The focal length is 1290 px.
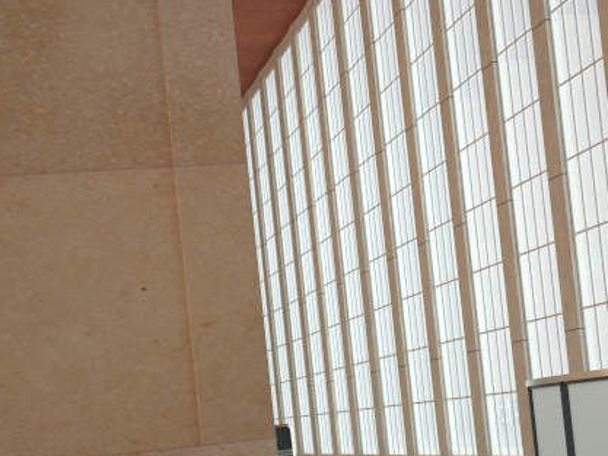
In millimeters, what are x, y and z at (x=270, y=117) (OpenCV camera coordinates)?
(-1455, -4862, 58499)

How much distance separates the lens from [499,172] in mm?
32571

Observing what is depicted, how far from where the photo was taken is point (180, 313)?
954cm

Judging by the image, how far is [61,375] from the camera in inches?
365

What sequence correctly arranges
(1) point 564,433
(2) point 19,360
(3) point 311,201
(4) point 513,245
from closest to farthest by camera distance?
(2) point 19,360, (1) point 564,433, (4) point 513,245, (3) point 311,201

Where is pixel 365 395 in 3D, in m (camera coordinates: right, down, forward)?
(2.21, 6.06, 46.37)

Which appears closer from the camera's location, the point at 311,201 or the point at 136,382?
the point at 136,382

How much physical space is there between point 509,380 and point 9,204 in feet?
81.9

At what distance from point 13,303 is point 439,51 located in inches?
1111

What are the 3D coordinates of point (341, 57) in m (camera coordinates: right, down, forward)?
(1.36, -5.91, 46.07)

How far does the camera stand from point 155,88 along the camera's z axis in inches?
385

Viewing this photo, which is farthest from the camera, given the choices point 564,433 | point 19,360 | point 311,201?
point 311,201

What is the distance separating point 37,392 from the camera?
9.23m

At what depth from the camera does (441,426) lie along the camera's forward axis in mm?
37985

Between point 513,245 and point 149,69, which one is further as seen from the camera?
point 513,245

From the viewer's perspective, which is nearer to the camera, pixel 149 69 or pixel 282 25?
pixel 149 69

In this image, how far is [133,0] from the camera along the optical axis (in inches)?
388

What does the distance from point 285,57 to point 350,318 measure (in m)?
13.0

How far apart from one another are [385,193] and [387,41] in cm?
474

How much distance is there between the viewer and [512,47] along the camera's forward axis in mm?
31772

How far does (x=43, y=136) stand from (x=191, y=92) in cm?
113

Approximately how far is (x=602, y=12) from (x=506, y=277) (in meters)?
8.07

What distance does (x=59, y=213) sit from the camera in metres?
9.47
